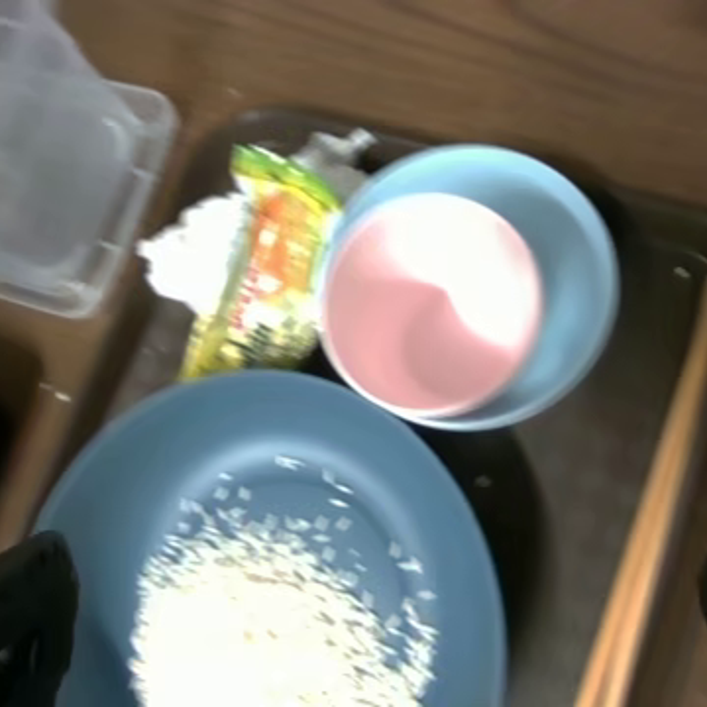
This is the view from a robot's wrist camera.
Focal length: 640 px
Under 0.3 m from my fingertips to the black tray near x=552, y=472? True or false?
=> True
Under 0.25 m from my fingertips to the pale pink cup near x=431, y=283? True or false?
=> True
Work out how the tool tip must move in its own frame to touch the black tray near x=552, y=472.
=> Right: 0.075 m, down: 0.093 m, forward: 0.160 m
